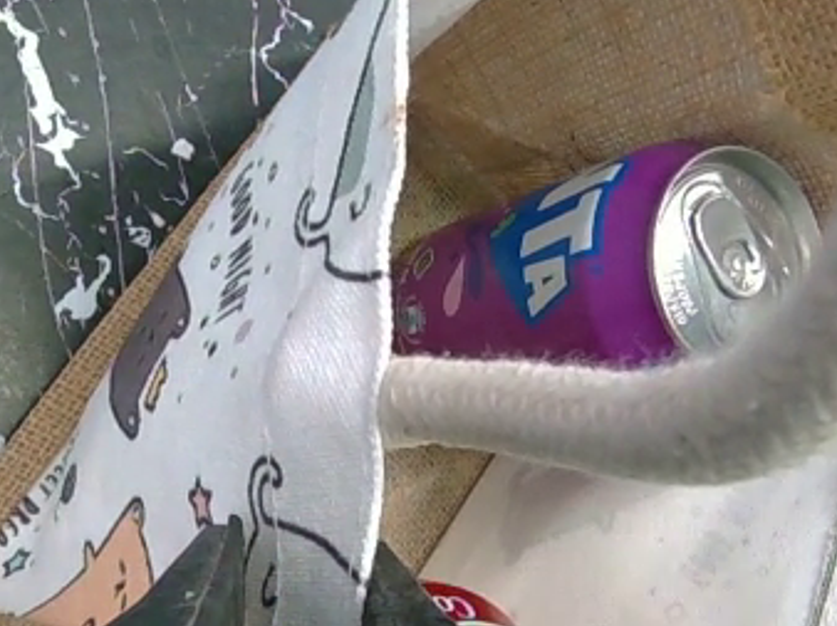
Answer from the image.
Between the purple Fanta can at [637, 261] and the bag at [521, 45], which sits closer to the tool tip?
the purple Fanta can
